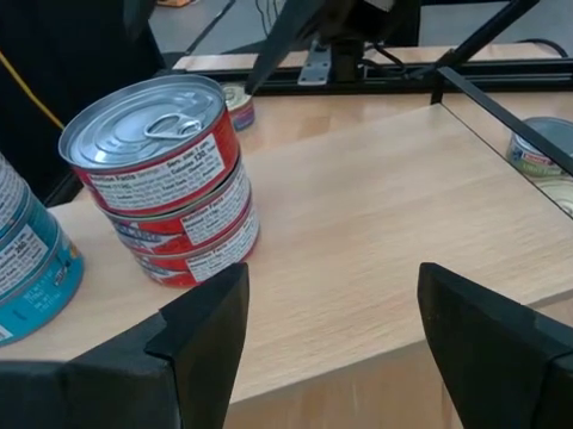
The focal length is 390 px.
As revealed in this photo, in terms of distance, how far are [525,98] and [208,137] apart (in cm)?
60.2

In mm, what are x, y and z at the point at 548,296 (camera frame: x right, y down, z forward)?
(144, 45, 207)

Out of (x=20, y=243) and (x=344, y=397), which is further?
(x=344, y=397)

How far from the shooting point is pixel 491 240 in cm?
23.8

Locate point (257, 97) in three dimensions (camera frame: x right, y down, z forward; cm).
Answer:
(-5.3, -21.5, 71.1)

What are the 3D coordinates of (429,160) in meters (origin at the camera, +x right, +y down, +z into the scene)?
(0.111, -0.042, 0.299)

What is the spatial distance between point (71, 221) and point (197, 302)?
270 millimetres

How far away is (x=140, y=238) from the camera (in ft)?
0.666

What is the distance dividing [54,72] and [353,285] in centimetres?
191.9

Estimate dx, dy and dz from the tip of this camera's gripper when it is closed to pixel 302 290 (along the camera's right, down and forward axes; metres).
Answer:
(-0.003, 0.025, 0.121)

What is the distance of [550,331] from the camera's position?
0.065m

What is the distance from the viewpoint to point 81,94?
1804 millimetres

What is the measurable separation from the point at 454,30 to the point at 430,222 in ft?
2.834

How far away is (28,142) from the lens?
1736mm

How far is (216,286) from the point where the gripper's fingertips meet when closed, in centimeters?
3.5

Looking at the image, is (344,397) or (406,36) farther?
(406,36)

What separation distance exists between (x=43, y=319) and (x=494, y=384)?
9.73 inches

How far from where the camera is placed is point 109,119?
21.7 centimetres

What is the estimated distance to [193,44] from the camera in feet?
9.855

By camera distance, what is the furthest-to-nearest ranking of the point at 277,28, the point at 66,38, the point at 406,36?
the point at 66,38 > the point at 406,36 > the point at 277,28

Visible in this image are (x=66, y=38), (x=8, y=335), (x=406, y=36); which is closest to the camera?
(x=8, y=335)

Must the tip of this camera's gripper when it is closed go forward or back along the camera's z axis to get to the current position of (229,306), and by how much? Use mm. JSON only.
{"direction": "back", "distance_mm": 23}

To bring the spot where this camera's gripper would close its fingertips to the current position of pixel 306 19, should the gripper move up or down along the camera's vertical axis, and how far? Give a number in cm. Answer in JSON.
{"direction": "up", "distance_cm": 11.7}

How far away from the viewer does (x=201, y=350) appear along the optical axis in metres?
0.070

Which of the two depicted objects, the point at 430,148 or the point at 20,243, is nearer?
the point at 20,243

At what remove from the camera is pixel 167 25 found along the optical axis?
134.34 inches

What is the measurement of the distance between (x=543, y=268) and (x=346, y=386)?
7.37 inches
